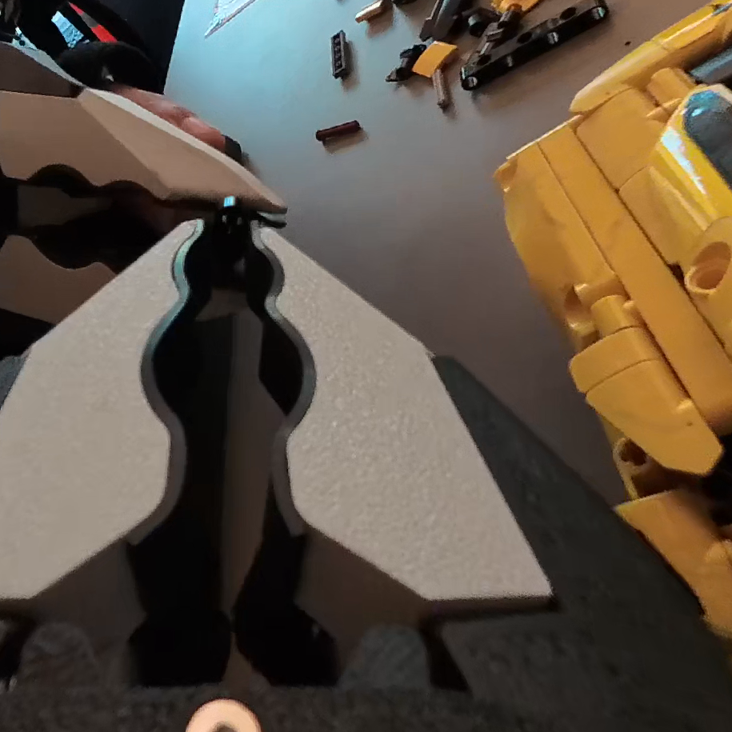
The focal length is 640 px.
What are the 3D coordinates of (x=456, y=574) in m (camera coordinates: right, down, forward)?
(0.008, 0.021, 0.072)

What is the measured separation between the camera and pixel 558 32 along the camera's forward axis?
0.820 feet

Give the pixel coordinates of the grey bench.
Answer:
(382,197)

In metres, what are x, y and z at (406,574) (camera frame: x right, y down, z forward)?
(0.003, 0.021, 0.070)

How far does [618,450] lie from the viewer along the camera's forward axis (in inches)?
5.24

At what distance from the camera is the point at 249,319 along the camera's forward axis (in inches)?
11.03

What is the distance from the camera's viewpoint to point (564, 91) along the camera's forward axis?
24.2 cm

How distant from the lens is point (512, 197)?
0.565ft

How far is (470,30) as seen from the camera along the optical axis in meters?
0.28

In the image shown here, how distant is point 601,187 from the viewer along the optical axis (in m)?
0.15

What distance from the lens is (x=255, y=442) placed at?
0.796 feet
